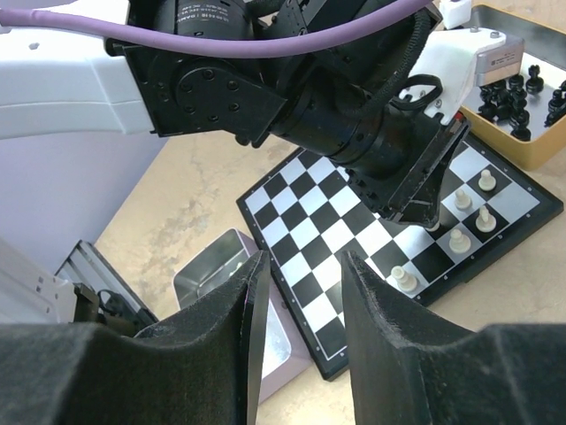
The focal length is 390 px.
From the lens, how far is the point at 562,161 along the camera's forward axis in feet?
1.18

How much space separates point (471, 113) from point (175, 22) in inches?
12.18

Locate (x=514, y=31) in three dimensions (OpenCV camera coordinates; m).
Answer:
(0.266, -0.208, 0.423)

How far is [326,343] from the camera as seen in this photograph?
392 mm

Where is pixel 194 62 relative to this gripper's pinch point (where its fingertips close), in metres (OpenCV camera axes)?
(-0.052, -0.091, 0.044)

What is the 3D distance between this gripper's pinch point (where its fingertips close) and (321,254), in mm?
298

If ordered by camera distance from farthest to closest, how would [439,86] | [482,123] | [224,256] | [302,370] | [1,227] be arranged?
[1,227]
[224,256]
[302,370]
[482,123]
[439,86]

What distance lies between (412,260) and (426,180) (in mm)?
101

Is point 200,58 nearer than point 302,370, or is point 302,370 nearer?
point 200,58

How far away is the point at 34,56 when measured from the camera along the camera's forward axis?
0.19m

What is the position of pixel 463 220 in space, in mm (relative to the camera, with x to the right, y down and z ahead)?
(181, 8, 371)

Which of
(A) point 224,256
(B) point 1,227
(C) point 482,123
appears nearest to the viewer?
(C) point 482,123

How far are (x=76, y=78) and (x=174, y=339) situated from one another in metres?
0.18

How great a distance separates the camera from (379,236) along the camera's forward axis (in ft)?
1.35

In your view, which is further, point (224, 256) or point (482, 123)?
point (224, 256)

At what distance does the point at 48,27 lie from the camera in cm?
19.8

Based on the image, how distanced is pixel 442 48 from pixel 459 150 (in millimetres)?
174

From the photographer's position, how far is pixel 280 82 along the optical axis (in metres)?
0.21

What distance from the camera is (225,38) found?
19.0 centimetres

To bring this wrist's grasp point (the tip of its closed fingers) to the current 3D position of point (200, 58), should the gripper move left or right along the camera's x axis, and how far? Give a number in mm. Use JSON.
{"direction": "left", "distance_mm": 49}

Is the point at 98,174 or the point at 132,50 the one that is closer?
the point at 132,50

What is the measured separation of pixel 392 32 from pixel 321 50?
0.04 m

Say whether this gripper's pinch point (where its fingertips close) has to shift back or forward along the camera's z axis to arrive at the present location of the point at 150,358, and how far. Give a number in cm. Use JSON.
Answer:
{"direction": "back", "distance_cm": 10.5}

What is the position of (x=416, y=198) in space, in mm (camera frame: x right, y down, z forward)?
(114, -12, 323)

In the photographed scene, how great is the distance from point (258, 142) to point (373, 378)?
18.1 centimetres

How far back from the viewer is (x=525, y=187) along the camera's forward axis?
352mm

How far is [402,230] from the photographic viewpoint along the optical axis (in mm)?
401
